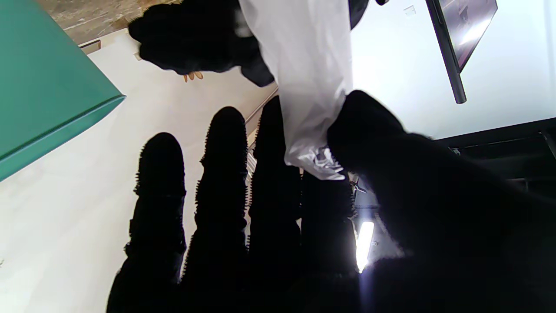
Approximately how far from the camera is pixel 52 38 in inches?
9.97

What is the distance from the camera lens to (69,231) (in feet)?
1.602

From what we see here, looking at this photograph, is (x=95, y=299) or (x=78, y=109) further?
(x=95, y=299)

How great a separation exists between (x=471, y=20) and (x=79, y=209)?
1.269 meters

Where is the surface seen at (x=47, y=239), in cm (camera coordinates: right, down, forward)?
(-44.0, 16.7, 46.3)

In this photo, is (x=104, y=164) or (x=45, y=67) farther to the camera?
(x=104, y=164)

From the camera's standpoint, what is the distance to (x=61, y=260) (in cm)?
47.2

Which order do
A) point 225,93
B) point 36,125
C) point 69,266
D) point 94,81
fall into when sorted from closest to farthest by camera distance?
point 36,125, point 94,81, point 69,266, point 225,93

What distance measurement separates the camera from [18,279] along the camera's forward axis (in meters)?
0.425

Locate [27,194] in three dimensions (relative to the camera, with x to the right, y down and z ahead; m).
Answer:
(-0.470, 0.077, 0.452)

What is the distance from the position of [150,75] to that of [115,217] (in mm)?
377

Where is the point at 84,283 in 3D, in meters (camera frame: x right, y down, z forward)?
(-0.390, 0.269, 0.491)

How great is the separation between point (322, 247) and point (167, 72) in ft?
2.370

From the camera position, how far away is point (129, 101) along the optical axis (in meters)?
0.605

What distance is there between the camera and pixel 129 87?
0.609 metres

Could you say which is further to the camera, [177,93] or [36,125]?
[177,93]

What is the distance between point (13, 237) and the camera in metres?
0.429

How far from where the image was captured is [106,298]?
516 mm

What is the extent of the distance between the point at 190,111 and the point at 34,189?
1.288 ft

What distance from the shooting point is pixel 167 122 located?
2.169ft

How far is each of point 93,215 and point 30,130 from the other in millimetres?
380

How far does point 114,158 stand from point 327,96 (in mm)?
615

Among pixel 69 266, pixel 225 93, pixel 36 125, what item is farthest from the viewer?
pixel 225 93
